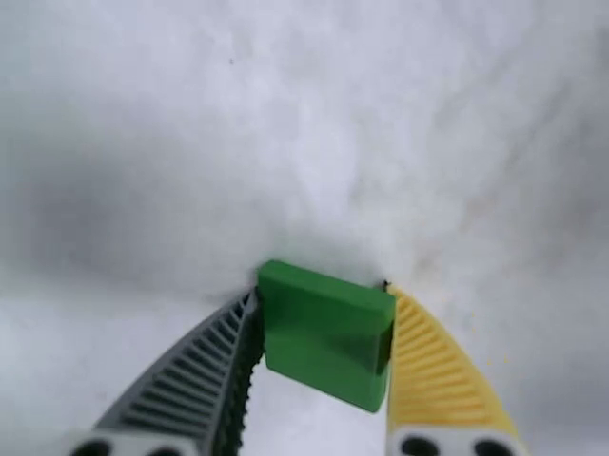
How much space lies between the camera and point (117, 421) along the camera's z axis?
0.079 meters

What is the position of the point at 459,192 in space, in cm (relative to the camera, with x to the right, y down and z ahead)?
(3.7, -0.9, 10.4)

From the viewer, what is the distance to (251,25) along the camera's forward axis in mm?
84

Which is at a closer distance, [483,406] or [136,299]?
[483,406]

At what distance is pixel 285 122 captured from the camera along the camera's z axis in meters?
0.094

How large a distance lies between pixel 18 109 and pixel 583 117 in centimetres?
12.3

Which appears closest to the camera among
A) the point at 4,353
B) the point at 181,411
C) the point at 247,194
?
the point at 181,411

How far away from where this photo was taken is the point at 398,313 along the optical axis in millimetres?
109

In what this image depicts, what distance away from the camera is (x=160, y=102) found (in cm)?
9.2

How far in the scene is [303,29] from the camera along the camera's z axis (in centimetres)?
8.5

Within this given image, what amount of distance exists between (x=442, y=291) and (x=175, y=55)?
0.294ft

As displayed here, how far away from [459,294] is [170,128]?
0.285 feet

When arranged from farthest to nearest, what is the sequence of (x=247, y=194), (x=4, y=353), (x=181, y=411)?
(x=4, y=353) > (x=247, y=194) > (x=181, y=411)

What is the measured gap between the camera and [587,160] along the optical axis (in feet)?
0.326

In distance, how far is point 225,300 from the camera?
122 millimetres

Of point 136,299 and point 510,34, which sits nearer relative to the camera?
point 510,34

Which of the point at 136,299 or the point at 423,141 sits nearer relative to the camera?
the point at 423,141

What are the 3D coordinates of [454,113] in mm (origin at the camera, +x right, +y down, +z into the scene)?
(32, -25, 93)

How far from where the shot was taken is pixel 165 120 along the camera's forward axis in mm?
94

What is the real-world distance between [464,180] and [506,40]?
0.101 feet

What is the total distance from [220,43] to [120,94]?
0.024 metres

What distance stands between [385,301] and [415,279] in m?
0.016

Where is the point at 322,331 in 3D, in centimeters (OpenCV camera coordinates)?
(0.5, 2.7, 11.3)
